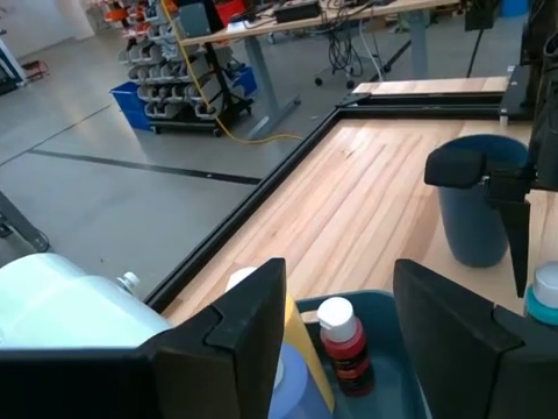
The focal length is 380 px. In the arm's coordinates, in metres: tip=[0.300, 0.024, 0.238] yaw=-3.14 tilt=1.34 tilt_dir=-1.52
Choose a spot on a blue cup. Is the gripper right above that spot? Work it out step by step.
Blue cup: pixel (473, 226)
Going straight down, the gripper lands: below the picture
Offset right in the picture ≈ 0.120 m
Offset up in the picture ≈ 0.219 m
Picture right, in the arm's axes = (cos(yaw), sin(yaw)) = (cos(-3.14), sin(-3.14)) = (-1.000, -0.002)
Picture up, in the arm's axes = (-sin(yaw), cos(yaw)) = (0.002, -1.000)
Move = offset right * picture right + offset up * picture up = 0.120 * (-1.000, -0.002) + 0.219 * (0.002, -1.000) = (-0.120, -0.219) m
Goal = tip + move = (0.300, 0.024) + (-0.120, -0.219) = (0.180, -0.195) m
Length of the move = sqrt((-0.120)^2 + (-0.219)^2) = 0.250 m
Lined up (within 0.02 m)? 0.250 >= 0.02, so no
